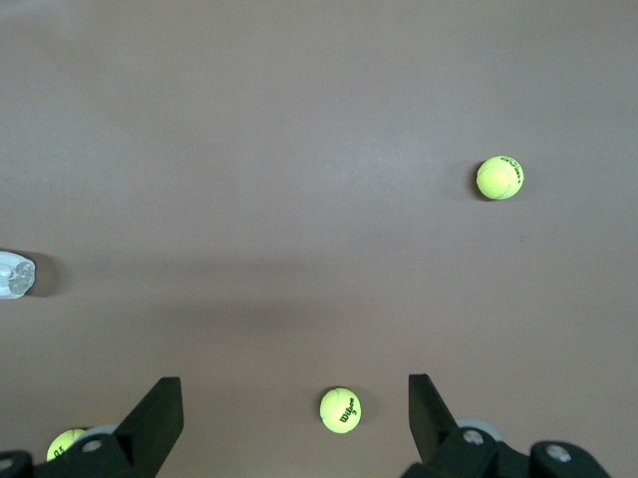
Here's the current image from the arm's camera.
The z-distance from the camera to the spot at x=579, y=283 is 645 mm.
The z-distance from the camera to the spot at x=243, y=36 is 608 mm.
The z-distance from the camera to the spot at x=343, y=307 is 653 mm.
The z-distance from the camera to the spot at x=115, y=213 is 639 mm.
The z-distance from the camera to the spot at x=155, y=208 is 638 mm.
